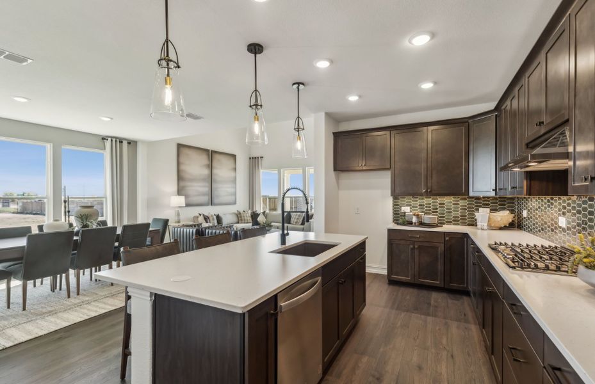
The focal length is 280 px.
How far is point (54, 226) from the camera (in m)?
3.727
